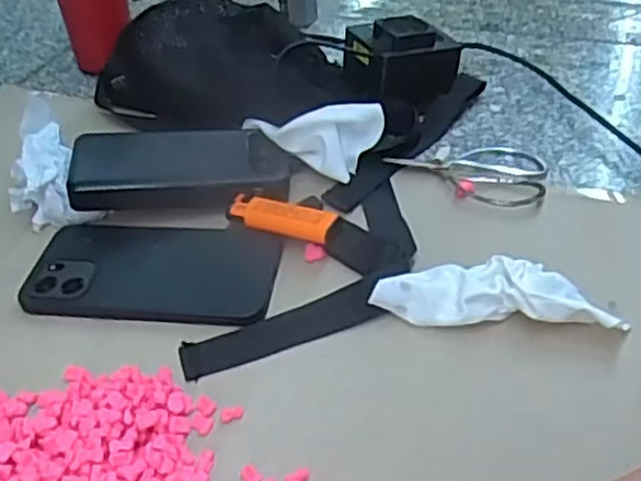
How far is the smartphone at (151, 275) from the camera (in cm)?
49.0
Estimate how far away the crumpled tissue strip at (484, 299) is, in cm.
43.7
